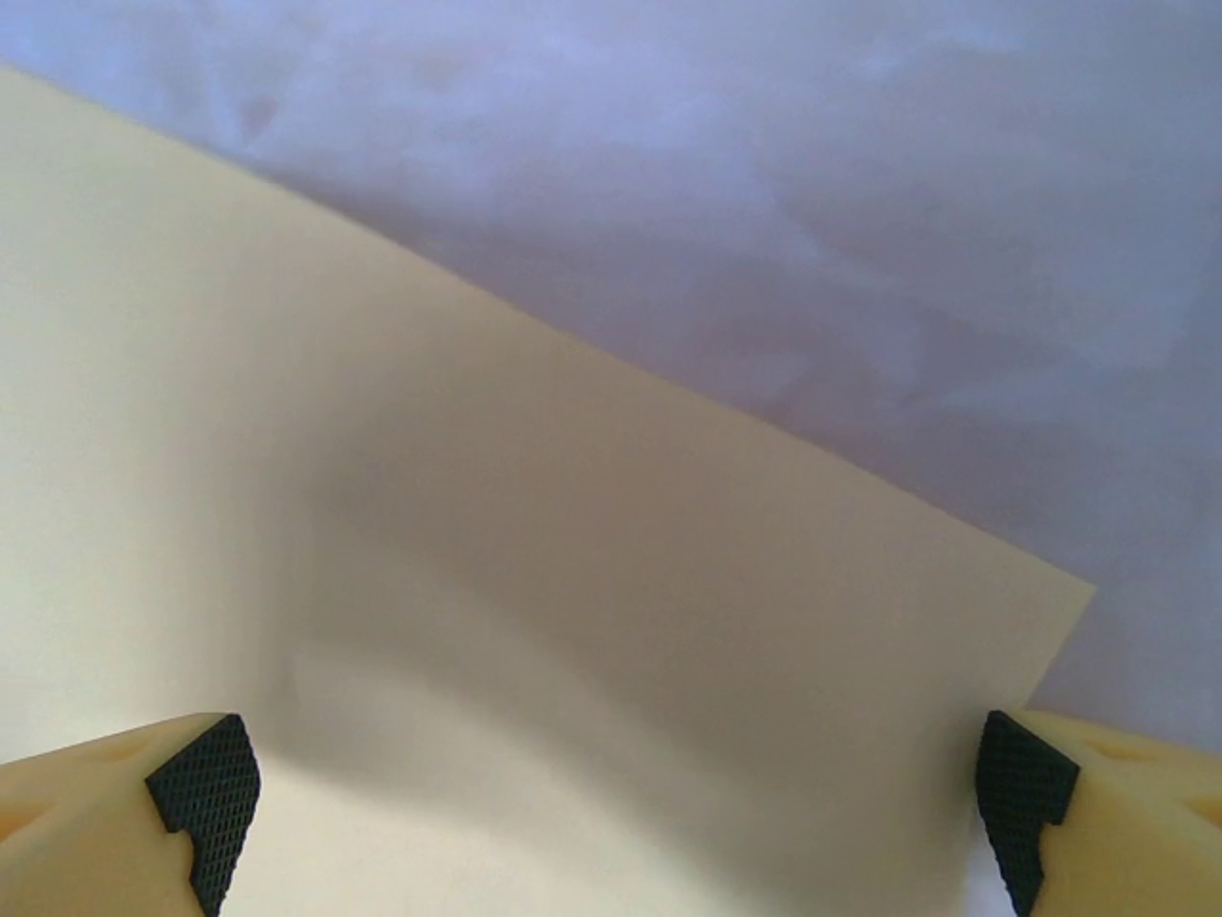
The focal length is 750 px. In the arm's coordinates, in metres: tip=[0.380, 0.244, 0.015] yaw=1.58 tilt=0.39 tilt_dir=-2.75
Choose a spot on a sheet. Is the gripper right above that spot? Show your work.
Sheet: at (478, 631)
Spot straight below the gripper: (622, 731)
Error right in the image: about -0.020 m
Error up in the image: about 0.013 m
Image right, in the arm's axes = (cos(yaw), sin(yaw)) = (cos(1.58), sin(1.58)) = (-0.009, 1.000)
Image up, in the arm's axes = (-sin(yaw), cos(yaw)) = (-1.000, -0.009)
Move = error right * image right + error up * image up = -0.020 * (-0.009, 1.000) + 0.013 * (-1.000, -0.009) = (-0.013, -0.020) m
Goal = tip + move = (0.380, 0.244) + (-0.013, -0.020) = (0.367, 0.224) m
Length of the move = sqrt((-0.013)^2 + (-0.020)^2) = 0.024 m
Lined up (within 0.02 m)? 0.024 >= 0.02, so no
